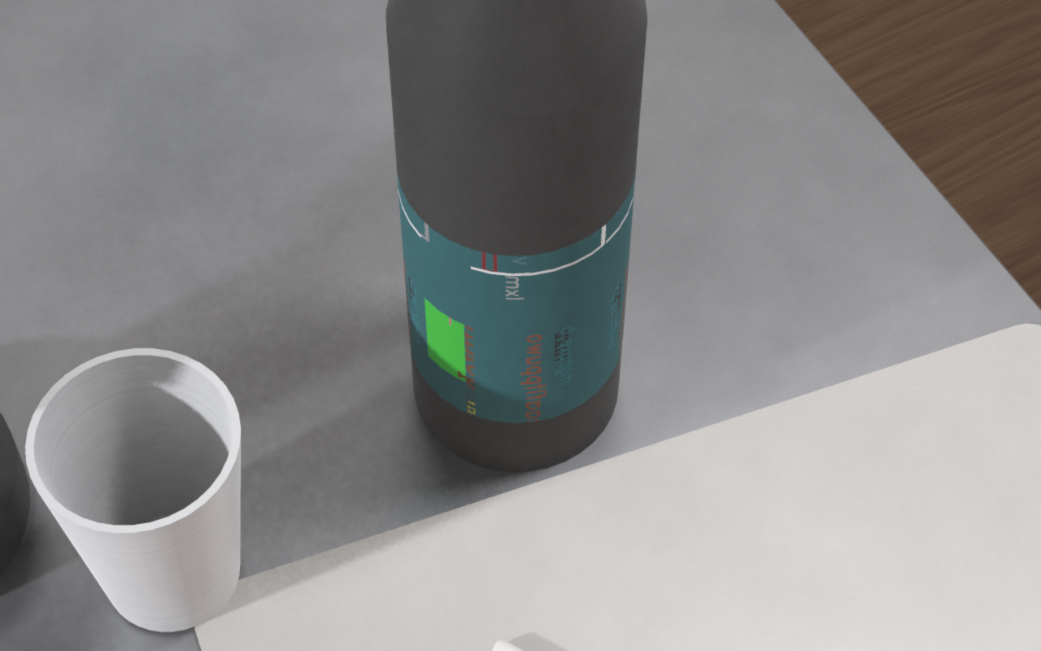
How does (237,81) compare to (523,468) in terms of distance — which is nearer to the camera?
(523,468)

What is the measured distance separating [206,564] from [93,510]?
61mm

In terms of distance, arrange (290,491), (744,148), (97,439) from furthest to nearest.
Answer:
(744,148), (290,491), (97,439)

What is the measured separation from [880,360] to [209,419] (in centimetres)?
29.5

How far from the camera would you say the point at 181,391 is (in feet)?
2.60

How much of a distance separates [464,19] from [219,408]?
0.632ft

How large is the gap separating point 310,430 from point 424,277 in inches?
5.07

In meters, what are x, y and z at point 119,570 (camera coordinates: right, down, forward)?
(-0.148, 0.090, 0.775)

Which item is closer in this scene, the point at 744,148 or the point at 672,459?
the point at 672,459

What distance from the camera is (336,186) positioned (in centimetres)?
95.8

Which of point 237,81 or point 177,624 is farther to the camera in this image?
point 237,81

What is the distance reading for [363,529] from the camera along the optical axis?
86.1 centimetres

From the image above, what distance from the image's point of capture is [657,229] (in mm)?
945

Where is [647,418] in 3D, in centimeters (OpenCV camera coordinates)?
(5.4, 3.9, 89.1)

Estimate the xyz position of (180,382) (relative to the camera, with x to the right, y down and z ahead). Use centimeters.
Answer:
(-12.8, 2.1, 78.9)

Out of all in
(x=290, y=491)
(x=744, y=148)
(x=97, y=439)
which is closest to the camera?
(x=97, y=439)

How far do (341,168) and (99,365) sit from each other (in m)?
0.22

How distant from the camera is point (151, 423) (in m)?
0.81

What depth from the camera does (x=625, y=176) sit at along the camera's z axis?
2.451 feet

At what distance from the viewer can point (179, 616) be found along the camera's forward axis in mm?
820

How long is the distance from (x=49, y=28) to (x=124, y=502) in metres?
0.28

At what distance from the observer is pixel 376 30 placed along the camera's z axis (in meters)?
1.01

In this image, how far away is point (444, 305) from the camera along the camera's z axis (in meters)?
0.79
